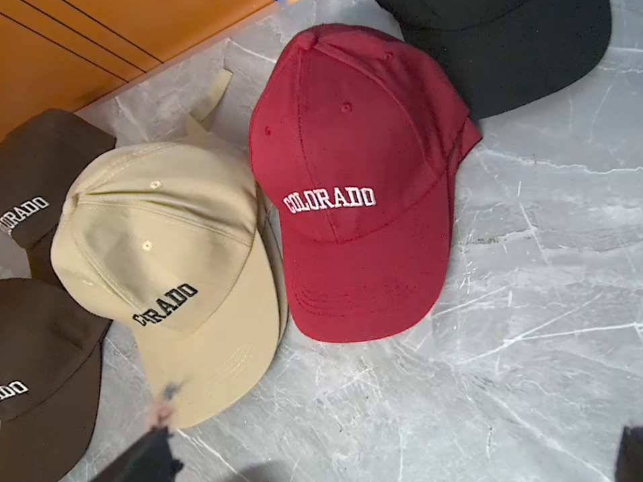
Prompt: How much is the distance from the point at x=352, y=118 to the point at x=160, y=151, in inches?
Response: 7.8 inches.

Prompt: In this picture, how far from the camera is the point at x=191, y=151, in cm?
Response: 43.9 centimeters.

